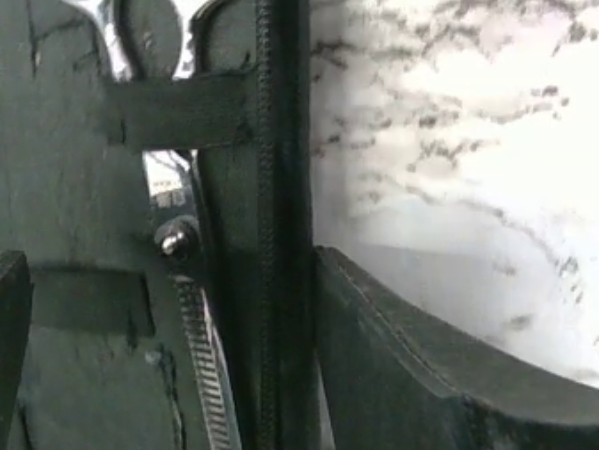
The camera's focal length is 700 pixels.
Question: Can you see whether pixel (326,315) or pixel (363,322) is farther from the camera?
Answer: pixel (326,315)

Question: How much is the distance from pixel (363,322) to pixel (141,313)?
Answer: 0.08 metres

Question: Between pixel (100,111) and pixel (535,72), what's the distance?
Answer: 0.09 metres

